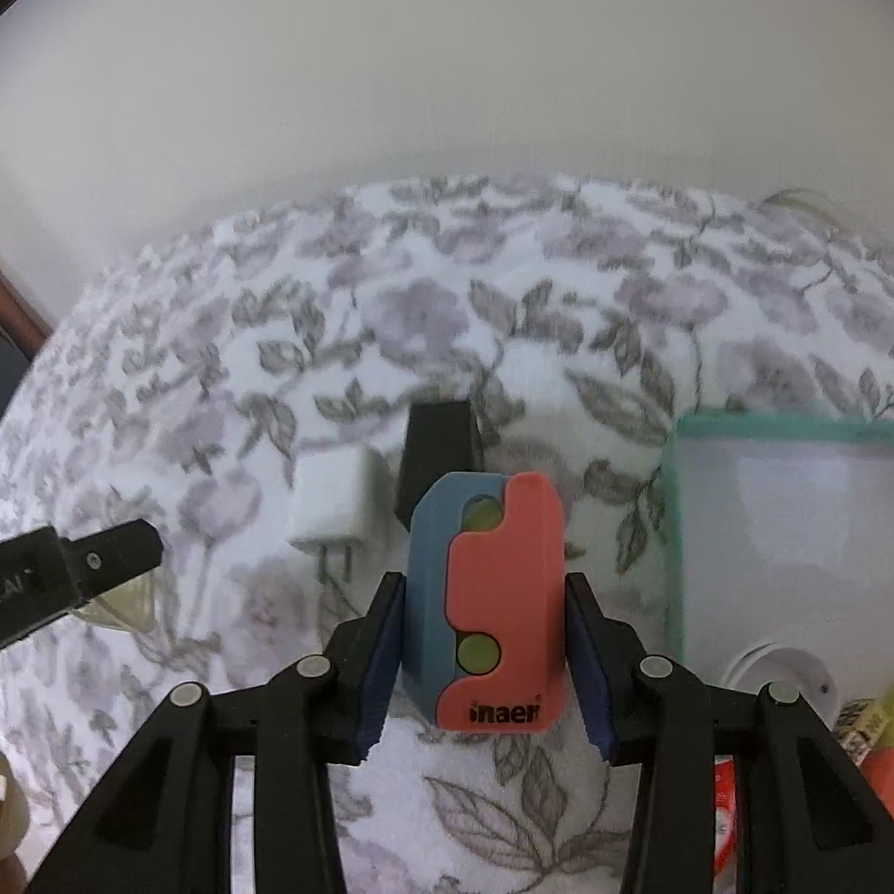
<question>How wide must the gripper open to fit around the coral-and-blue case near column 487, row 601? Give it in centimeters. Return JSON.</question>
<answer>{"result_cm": 3.9}</answer>
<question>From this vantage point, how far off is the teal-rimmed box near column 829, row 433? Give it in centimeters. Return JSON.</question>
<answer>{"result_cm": 15.0}</answer>
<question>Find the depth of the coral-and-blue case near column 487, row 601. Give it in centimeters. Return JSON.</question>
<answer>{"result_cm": 10.0}</answer>
